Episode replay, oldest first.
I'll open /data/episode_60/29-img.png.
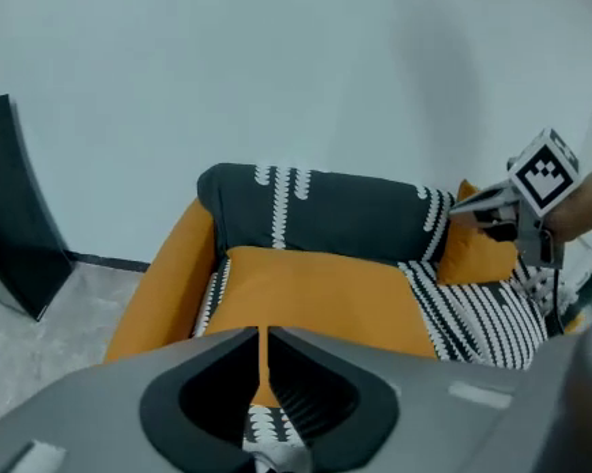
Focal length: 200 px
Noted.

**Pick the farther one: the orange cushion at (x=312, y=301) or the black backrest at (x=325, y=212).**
the black backrest

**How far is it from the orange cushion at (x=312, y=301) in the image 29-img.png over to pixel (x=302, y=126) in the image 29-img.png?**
52.8 cm

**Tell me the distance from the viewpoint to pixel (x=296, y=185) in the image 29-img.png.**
65.2 cm

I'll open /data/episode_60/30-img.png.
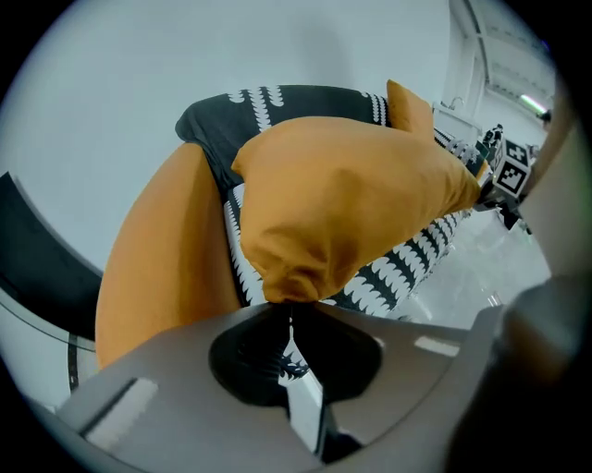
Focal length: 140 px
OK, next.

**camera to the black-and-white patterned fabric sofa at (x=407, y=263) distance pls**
23.2 cm

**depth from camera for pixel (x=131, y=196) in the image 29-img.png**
64.9 cm

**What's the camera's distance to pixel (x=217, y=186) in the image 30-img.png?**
40.7 cm

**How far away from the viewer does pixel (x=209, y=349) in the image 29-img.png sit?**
7.7 cm

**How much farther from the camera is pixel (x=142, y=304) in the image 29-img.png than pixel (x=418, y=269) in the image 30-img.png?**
7.6 cm

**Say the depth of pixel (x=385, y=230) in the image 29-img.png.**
75.1 cm

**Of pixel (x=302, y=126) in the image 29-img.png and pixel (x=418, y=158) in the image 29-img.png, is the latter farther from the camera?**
yep

